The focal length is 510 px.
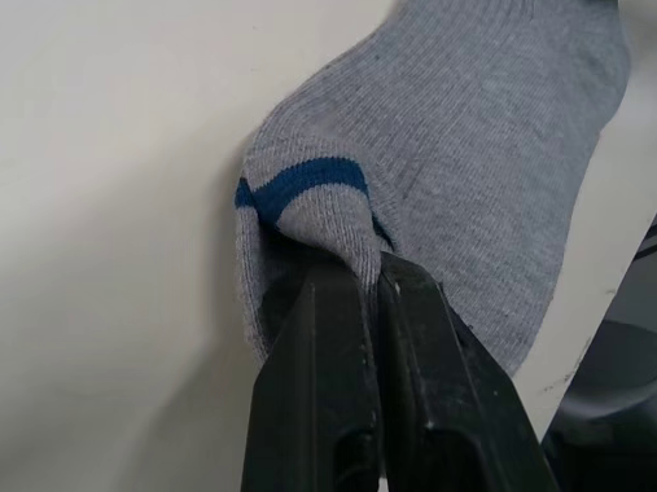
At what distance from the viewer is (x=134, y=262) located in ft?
0.330

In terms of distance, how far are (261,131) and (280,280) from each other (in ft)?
0.125

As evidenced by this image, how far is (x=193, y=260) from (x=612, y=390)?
34.0 centimetres

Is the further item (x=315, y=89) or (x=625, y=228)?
(x=625, y=228)

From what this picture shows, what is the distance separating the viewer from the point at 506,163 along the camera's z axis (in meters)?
0.143

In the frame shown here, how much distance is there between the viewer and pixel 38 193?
0.325 ft

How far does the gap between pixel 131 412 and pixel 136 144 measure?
56 millimetres

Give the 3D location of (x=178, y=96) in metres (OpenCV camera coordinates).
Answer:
(-0.036, -0.036, 0.120)

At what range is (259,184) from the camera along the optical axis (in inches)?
3.96

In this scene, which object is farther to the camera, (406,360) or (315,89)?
(315,89)

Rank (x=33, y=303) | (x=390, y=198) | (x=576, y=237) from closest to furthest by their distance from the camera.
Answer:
(x=33, y=303) < (x=390, y=198) < (x=576, y=237)

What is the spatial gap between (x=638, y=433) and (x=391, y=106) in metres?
0.317

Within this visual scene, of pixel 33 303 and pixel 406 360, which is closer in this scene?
pixel 406 360

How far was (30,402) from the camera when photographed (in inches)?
3.36

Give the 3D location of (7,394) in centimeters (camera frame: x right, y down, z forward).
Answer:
(-5.4, 2.5, 8.5)

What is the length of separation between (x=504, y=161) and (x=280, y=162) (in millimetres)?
73

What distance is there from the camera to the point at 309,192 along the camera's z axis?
94mm

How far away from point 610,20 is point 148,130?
0.186 meters

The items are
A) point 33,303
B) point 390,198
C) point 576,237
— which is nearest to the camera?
point 33,303

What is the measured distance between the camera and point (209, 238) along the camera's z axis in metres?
0.107

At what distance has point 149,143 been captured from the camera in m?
0.112

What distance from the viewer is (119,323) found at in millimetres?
95

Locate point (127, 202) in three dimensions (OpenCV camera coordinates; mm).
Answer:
(-42, -9, 105)
